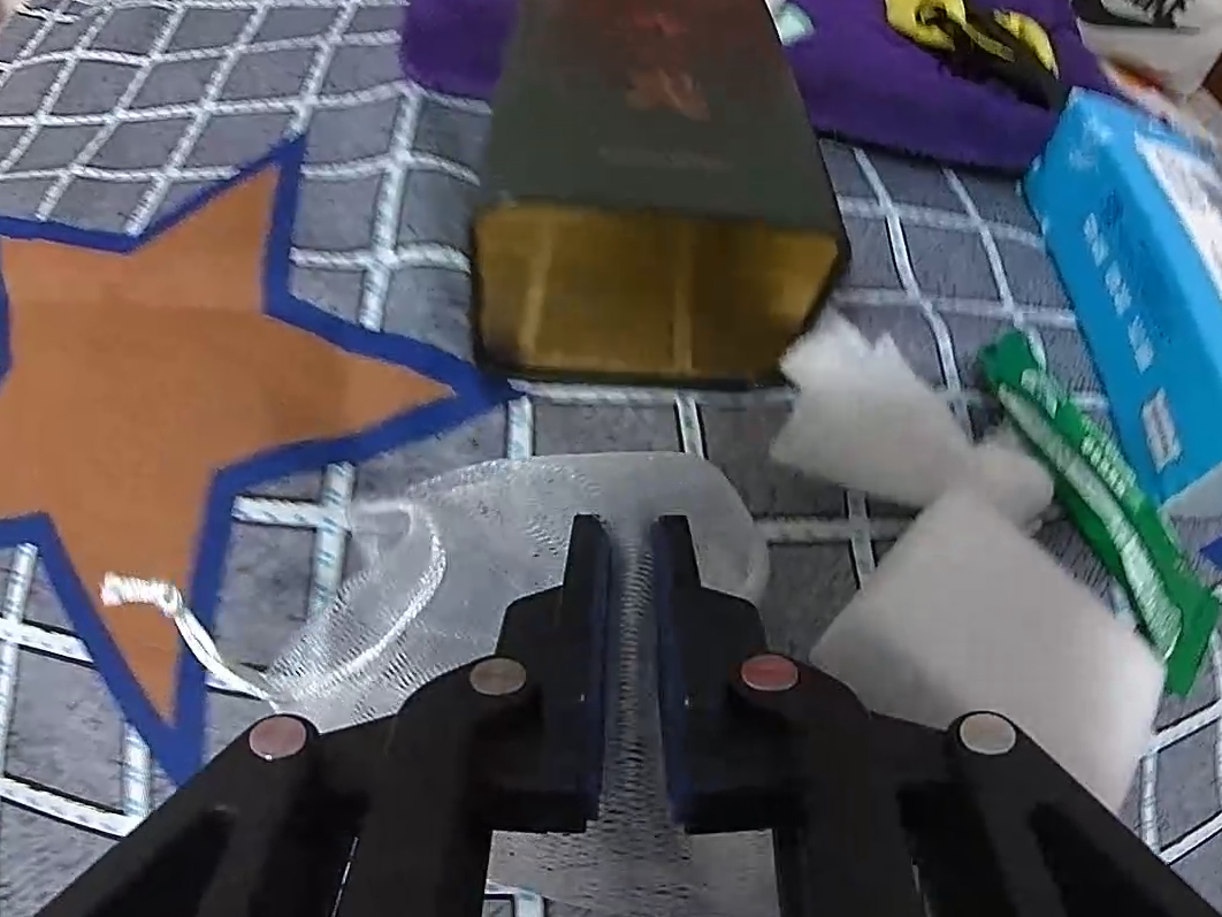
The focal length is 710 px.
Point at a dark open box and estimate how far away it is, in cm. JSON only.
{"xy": [655, 204], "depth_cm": 13.3}
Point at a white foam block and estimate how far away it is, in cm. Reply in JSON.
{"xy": [994, 635], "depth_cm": 12.4}
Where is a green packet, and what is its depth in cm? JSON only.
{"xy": [1098, 514], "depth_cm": 16.6}
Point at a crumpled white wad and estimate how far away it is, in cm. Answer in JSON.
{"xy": [856, 411], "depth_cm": 16.1}
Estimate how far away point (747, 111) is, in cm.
15.6
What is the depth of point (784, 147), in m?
0.151
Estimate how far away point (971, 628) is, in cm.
12.4
